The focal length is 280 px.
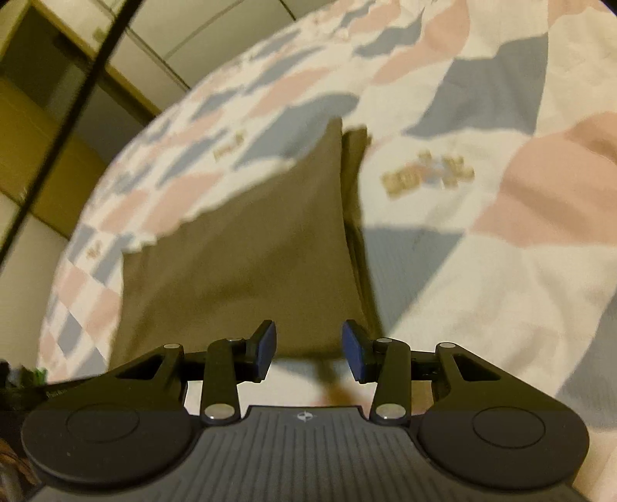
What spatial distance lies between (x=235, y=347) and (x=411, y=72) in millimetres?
375

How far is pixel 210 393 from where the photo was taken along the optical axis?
0.064 m

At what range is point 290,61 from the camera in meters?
0.530

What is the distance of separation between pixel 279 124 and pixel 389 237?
0.896 ft

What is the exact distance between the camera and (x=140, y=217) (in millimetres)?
517

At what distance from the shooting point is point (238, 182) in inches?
14.48

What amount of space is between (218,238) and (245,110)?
12.89 inches

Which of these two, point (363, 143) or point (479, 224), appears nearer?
point (479, 224)

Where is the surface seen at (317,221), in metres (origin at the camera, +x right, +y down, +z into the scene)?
(0.013, -0.030, 0.236)

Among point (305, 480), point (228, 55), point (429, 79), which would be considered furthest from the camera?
point (228, 55)

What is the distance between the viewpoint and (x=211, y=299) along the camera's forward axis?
0.878 feet

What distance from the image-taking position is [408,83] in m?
0.286

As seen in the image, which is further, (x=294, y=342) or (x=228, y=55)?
(x=228, y=55)

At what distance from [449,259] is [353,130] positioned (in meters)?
0.178

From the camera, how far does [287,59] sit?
21.77 inches

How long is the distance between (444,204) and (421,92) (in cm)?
16.8

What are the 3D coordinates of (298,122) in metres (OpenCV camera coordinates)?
(-0.004, -0.186, 0.364)

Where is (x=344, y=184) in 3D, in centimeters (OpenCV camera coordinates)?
(3.9, -6.7, 25.2)

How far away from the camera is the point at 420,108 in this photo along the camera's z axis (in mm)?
255

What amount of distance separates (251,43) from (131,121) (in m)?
1.902

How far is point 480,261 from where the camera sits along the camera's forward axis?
6.34 inches

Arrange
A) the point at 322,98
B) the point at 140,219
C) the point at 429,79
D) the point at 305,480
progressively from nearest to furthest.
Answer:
the point at 305,480
the point at 429,79
the point at 322,98
the point at 140,219
